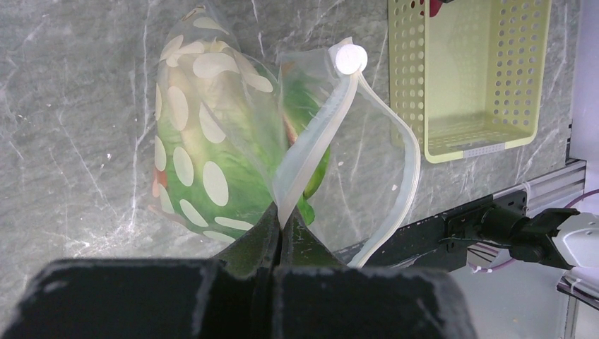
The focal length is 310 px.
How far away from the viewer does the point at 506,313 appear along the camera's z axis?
0.668 metres

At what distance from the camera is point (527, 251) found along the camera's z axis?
1.507ft

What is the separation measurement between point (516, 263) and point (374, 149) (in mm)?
458

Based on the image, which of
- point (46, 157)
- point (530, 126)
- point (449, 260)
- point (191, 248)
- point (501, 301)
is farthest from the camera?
point (501, 301)

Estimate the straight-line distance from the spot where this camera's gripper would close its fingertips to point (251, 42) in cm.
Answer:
27.5

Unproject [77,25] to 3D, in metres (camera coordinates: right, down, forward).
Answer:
(-0.219, -0.145, 0.298)

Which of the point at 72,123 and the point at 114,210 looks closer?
the point at 72,123

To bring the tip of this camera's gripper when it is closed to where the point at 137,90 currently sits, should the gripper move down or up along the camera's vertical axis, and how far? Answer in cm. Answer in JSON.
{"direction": "up", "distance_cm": 10.5}

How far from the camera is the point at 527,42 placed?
0.433 m

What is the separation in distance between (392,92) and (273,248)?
1.283 ft

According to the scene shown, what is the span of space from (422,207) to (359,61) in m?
0.411

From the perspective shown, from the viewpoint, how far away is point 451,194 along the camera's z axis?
530mm

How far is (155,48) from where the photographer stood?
1.070 feet

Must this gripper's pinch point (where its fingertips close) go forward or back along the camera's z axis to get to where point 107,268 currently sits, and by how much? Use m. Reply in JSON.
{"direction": "back", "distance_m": 0.115}

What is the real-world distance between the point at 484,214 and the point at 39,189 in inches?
25.77

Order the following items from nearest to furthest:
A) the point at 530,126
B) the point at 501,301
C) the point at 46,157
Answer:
the point at 46,157 < the point at 530,126 < the point at 501,301

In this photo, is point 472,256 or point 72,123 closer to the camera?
point 72,123

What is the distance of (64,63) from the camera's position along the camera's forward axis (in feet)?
0.989

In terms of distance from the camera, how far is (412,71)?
1.238ft

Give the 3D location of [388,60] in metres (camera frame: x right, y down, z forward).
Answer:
(0.127, -0.157, 0.429)

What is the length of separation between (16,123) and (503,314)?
89.3cm

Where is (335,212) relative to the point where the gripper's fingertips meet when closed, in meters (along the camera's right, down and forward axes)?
(0.061, 0.044, 0.304)

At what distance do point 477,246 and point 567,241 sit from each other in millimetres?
167

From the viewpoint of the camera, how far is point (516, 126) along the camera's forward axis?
46.3 centimetres

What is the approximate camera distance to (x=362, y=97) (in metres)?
0.427

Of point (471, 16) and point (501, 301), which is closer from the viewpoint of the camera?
point (471, 16)

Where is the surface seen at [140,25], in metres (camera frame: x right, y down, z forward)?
(-0.166, -0.154, 0.317)
